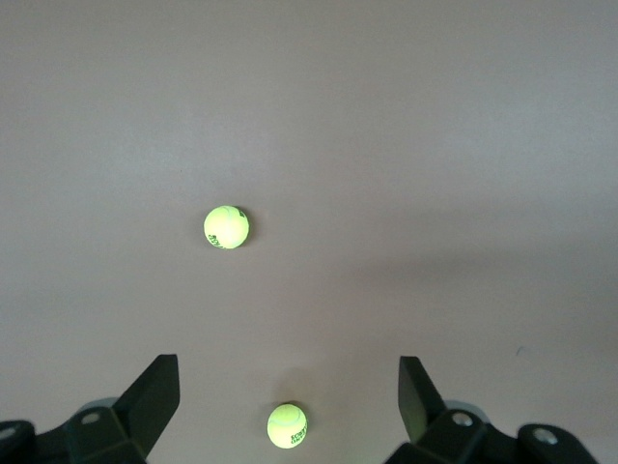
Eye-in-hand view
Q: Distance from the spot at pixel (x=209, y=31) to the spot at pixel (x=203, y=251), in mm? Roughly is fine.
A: The distance of the spot at pixel (x=203, y=251) from the spot at pixel (x=209, y=31) is about 348 millimeters.
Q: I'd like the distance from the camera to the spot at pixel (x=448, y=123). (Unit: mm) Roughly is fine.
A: The spot at pixel (x=448, y=123) has a depth from the camera of 596 millimeters.
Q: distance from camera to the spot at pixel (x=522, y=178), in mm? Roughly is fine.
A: The spot at pixel (x=522, y=178) is at a depth of 609 millimeters.
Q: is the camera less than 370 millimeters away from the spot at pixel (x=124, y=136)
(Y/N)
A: N
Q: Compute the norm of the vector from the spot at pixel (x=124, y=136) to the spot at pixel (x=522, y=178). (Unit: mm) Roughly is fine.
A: The spot at pixel (x=124, y=136) and the spot at pixel (x=522, y=178) are 652 millimeters apart.
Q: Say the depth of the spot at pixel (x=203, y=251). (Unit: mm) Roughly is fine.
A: Measured from the camera, the spot at pixel (x=203, y=251) is 630 millimeters away.
